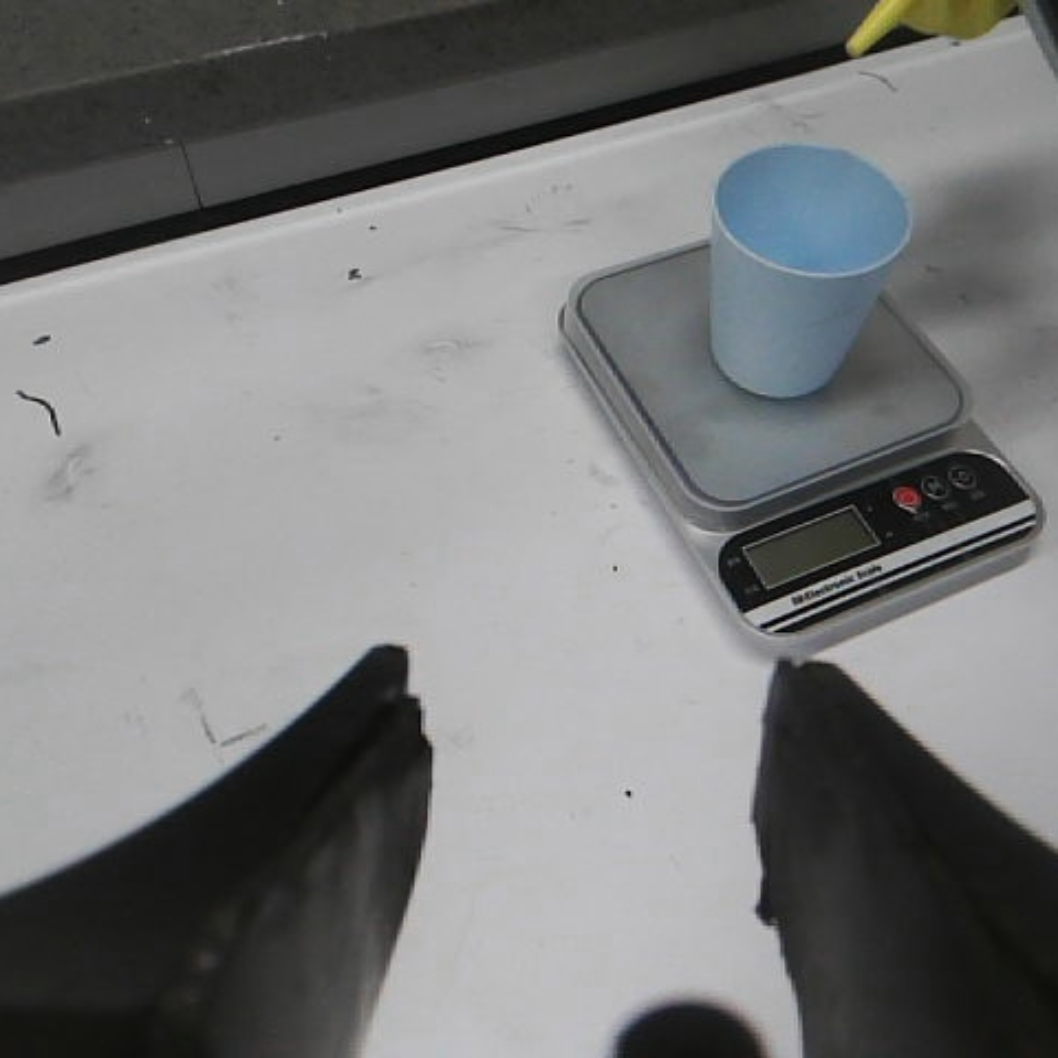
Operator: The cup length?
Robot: 3.9 in.
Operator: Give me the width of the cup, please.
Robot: 2.7 in.
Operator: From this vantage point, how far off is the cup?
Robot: 17.7 in.
